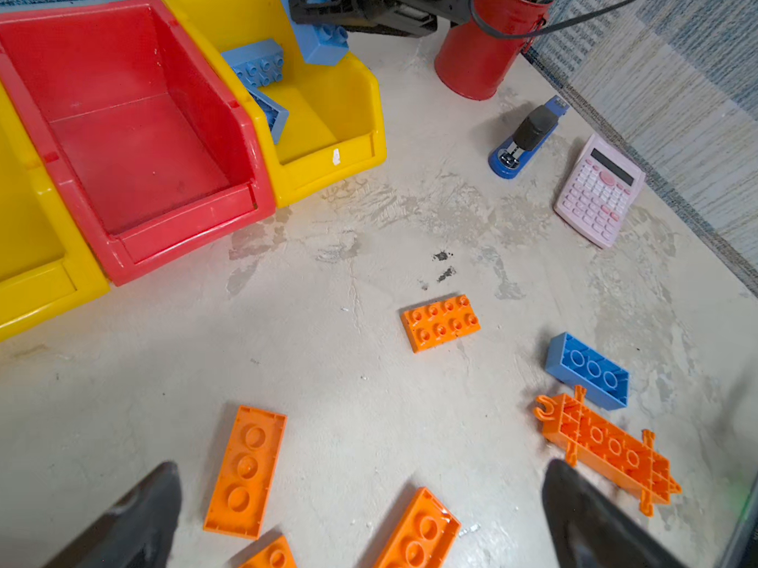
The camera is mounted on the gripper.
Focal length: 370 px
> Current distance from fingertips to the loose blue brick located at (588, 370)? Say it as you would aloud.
two hundred ninety-one millimetres
